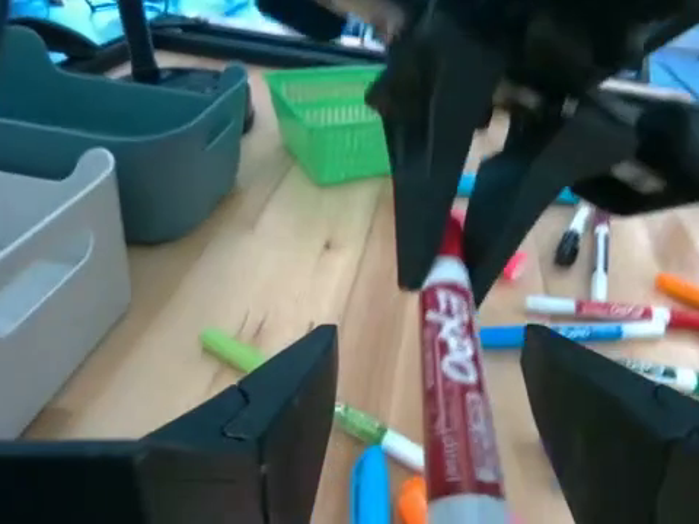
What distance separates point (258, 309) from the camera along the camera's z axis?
27.4cm

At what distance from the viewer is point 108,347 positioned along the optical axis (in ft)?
0.818

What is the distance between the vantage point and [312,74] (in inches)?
16.76

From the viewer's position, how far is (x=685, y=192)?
0.160m

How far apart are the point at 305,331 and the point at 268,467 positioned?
7.90 inches

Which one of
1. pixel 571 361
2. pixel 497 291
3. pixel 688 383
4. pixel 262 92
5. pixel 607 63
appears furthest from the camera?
pixel 262 92

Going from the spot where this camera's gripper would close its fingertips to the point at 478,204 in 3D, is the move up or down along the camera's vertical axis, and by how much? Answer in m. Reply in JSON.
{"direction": "up", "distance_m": 0.040}

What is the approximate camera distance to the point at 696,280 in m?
0.317

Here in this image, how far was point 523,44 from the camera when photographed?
0.141 meters

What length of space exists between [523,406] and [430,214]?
0.138 metres

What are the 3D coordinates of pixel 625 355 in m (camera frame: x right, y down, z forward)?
(0.161, 0.055, 0.260)

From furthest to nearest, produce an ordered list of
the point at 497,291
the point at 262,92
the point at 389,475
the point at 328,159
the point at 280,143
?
1. the point at 262,92
2. the point at 280,143
3. the point at 328,159
4. the point at 497,291
5. the point at 389,475

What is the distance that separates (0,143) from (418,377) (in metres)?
0.249

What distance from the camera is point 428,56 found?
0.139m

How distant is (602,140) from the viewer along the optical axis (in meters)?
0.149

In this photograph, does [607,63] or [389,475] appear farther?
[389,475]

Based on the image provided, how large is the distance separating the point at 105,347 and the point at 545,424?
8.94 inches

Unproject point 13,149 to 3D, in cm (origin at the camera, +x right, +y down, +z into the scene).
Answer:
(-17.4, -5.9, 26.1)

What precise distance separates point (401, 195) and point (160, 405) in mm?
155

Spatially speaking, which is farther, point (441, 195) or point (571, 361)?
point (441, 195)

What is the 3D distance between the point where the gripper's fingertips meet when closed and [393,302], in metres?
0.177

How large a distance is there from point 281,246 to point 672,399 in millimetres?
272

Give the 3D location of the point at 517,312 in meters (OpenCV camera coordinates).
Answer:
(0.104, 0.031, 0.284)

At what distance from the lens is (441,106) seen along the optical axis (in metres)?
0.140

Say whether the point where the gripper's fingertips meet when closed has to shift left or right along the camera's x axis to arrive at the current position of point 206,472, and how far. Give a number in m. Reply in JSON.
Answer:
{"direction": "left", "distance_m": 0.034}

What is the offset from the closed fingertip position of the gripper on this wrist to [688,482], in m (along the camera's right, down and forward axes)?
(0.021, 0.007, -0.055)

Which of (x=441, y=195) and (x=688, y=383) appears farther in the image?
(x=688, y=383)
